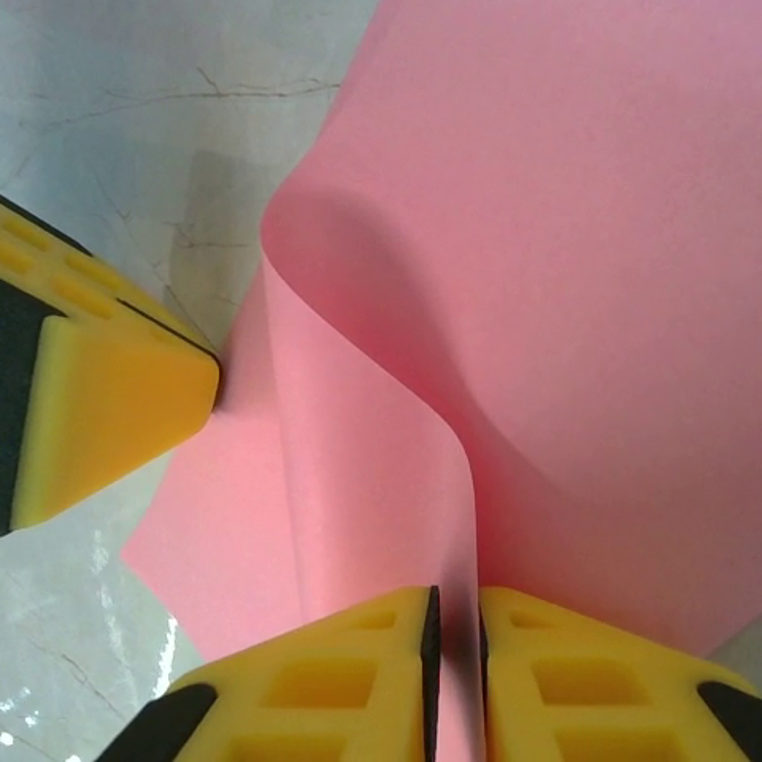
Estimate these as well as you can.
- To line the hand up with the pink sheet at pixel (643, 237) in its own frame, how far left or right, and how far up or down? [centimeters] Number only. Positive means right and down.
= 2, -5
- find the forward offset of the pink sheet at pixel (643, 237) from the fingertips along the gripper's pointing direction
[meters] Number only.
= 0.01
